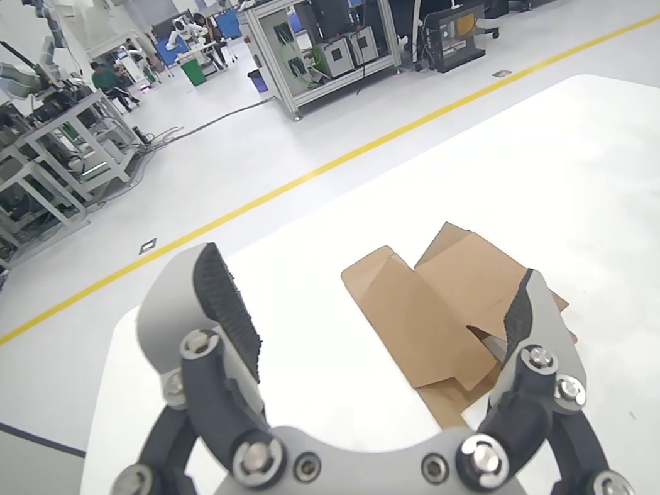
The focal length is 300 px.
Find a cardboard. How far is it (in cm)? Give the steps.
Location: (463, 282)
Edges: (392, 356), (525, 267)
Span in pixels = √((525 − 392)² + (356 − 267)²) = 160 px
True span ≈ 15.0 cm
Depth = focal length × true span / span in pixels = 300 × 15.0 / 160 = 28.1 cm
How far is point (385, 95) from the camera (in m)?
2.605
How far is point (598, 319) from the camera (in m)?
0.269
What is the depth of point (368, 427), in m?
0.263
